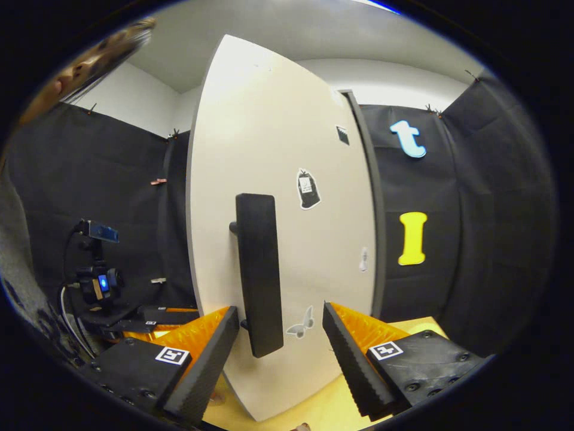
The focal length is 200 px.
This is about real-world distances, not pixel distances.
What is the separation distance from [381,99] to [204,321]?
4.930 ft

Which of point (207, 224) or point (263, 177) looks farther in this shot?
point (263, 177)

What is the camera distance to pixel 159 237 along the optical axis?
1.037 meters

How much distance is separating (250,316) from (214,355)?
0.051 metres

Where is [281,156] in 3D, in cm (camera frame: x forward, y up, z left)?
(19.9, 7.2, 0.5)

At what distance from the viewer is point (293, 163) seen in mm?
213

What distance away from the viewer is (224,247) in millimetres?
140

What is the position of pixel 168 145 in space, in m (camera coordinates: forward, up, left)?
(1.149, 0.605, 0.867)

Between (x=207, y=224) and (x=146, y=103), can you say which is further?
(x=146, y=103)

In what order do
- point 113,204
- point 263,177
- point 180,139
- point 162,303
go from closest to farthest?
point 263,177
point 113,204
point 162,303
point 180,139

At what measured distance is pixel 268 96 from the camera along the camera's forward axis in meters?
0.197

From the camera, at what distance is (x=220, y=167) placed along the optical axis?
0.473 feet

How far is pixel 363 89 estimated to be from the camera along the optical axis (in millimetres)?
1012

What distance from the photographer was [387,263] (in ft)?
2.854

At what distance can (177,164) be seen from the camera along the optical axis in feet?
3.613

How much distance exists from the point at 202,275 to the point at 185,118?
168.1 centimetres

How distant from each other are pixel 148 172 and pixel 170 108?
2.838 ft

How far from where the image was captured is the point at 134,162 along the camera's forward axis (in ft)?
2.902

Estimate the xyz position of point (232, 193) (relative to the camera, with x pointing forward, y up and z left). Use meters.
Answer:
(0.150, 0.021, 0.044)

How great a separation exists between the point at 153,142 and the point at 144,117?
34.0cm

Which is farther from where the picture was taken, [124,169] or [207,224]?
[124,169]

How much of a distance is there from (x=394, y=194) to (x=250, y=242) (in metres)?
0.965

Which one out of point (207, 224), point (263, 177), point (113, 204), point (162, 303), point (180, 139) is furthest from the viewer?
point (180, 139)
